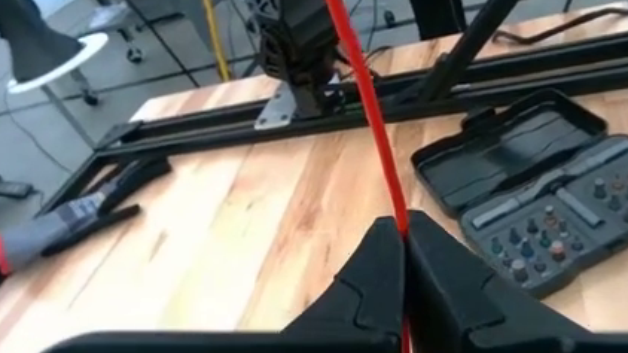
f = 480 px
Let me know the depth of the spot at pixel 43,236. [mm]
604 mm
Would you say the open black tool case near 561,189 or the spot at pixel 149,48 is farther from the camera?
the spot at pixel 149,48
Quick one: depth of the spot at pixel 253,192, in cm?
54.8 cm
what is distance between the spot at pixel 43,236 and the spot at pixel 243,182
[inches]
9.9 in
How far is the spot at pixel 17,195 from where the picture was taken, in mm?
2731 mm
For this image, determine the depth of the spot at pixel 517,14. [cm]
211.0 cm
